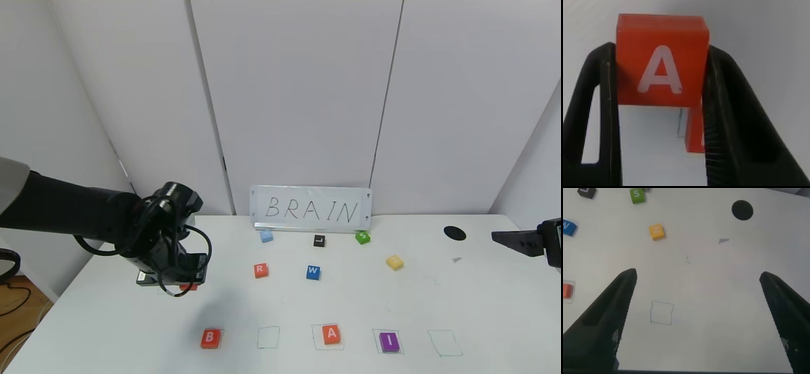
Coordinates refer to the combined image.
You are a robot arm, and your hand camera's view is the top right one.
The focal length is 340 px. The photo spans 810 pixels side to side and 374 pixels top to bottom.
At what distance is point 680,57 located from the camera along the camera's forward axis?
0.370 ft

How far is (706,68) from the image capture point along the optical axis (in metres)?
0.116

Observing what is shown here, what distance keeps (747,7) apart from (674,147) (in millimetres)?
104

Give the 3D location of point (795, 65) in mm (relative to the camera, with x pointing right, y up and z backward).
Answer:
(66, 17, -222)

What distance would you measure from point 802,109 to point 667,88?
0.475 feet

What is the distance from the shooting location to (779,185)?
0.078 meters

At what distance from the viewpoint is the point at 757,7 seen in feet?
0.665

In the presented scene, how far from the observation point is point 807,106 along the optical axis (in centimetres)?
23.6

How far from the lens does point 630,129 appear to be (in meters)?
0.229

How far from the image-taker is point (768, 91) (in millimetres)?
228

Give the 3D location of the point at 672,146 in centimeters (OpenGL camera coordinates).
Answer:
(-1.1, -3.7, -23.8)

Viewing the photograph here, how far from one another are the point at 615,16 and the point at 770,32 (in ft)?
0.304

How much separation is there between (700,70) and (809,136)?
0.513 feet

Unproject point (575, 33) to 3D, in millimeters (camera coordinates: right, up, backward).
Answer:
(-67, 35, -195)

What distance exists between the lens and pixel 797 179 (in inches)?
3.15

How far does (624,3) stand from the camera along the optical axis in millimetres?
191

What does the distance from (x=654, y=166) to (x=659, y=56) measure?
0.485 feet

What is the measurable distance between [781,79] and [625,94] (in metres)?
0.135
